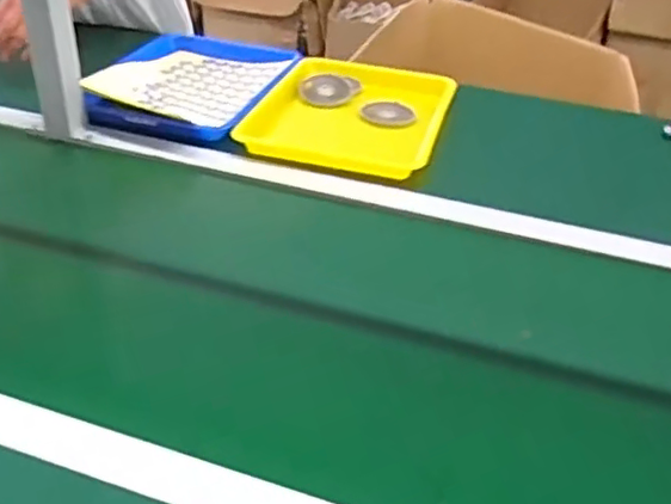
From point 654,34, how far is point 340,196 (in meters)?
1.720

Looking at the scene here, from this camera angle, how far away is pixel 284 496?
50.9 centimetres

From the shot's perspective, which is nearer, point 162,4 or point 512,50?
point 162,4

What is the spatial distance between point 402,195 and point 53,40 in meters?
0.457

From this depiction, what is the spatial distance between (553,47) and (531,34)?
5.5 centimetres

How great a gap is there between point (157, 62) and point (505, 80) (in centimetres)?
78.3

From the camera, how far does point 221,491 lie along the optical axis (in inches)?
20.12

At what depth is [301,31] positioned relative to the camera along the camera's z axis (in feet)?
8.708

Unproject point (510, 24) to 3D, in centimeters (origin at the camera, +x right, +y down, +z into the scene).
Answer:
(36.6, -47.6, 150.6)

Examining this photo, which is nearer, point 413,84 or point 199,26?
point 413,84

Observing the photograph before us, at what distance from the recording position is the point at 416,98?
1.047m

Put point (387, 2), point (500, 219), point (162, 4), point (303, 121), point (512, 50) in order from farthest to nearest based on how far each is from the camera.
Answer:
point (387, 2) > point (512, 50) > point (162, 4) > point (303, 121) > point (500, 219)

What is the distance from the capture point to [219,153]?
908 millimetres

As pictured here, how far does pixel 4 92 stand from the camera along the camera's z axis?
4.346 feet

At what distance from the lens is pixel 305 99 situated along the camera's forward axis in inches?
41.32

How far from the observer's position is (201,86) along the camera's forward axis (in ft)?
3.512

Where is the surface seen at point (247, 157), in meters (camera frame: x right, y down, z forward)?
(-0.110, -0.119, 0.902)

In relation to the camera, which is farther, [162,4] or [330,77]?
[162,4]

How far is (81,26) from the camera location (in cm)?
126.8

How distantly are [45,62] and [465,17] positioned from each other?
95.9 cm

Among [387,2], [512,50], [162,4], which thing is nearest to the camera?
[162,4]

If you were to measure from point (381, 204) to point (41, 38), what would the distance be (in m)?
0.459

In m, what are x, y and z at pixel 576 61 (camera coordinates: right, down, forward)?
(0.485, -0.384, 1.450)
